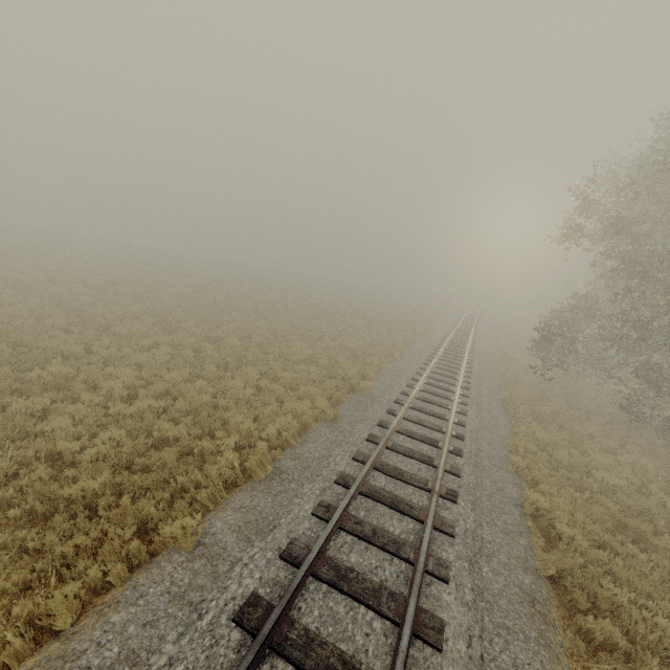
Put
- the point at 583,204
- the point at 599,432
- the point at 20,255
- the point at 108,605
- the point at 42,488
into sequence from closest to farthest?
the point at 108,605 → the point at 42,488 → the point at 599,432 → the point at 583,204 → the point at 20,255

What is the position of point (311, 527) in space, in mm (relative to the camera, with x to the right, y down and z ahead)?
(-416, 3389, 5910)

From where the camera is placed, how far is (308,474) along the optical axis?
751 cm

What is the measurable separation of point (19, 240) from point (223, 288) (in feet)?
83.7

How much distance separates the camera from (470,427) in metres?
11.3

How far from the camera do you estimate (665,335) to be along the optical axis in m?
13.2

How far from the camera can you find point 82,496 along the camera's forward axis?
630cm

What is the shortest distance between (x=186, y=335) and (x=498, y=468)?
13.8 meters

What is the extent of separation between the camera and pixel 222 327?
58.6 ft

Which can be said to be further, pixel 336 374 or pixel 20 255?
pixel 20 255

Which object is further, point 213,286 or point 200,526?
point 213,286

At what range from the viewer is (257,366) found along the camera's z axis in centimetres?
1339

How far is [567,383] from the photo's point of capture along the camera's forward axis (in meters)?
21.1

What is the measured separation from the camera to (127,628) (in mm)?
4062

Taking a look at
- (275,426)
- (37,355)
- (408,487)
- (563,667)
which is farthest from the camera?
(37,355)

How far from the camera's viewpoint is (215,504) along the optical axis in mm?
6512

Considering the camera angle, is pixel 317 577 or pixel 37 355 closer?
pixel 317 577

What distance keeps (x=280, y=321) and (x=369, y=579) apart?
1871 cm

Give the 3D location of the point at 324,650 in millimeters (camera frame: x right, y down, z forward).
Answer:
(-133, 3820, 4055)

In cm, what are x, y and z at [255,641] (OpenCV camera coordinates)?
(-91, 353, 386)

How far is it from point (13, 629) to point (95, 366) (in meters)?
8.86
